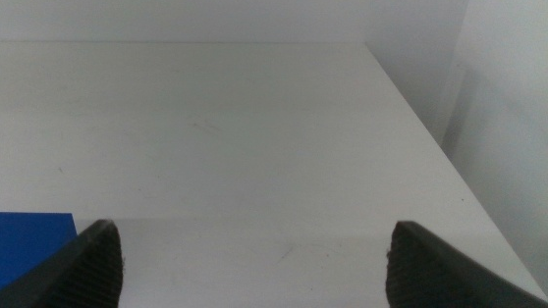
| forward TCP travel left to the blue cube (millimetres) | 112 |
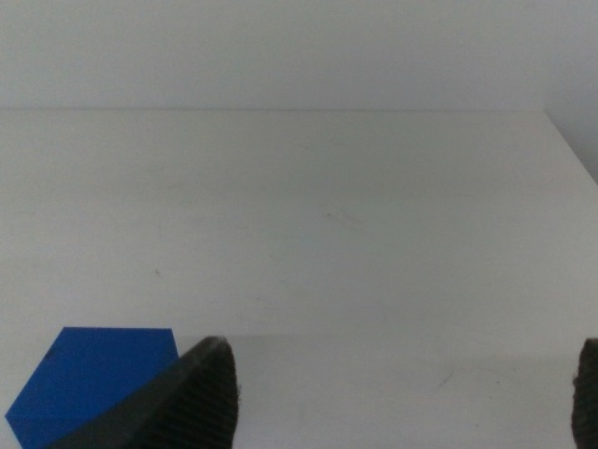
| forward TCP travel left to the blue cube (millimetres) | 110 |
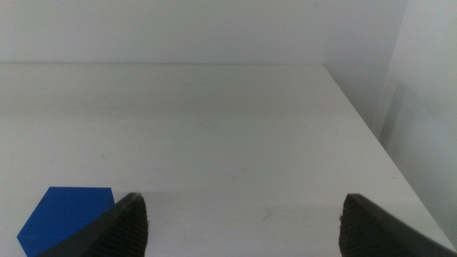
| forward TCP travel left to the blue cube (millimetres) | 111 |
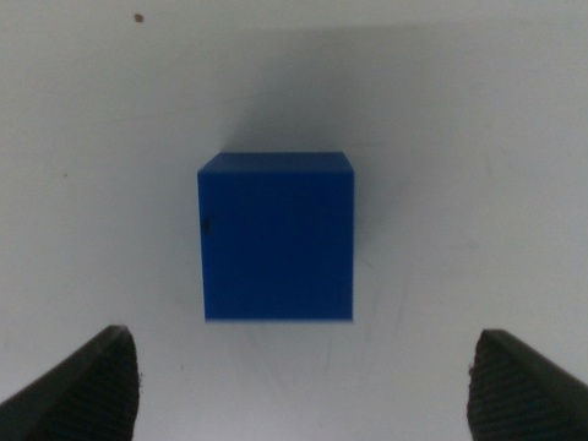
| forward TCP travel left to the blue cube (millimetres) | 62 |
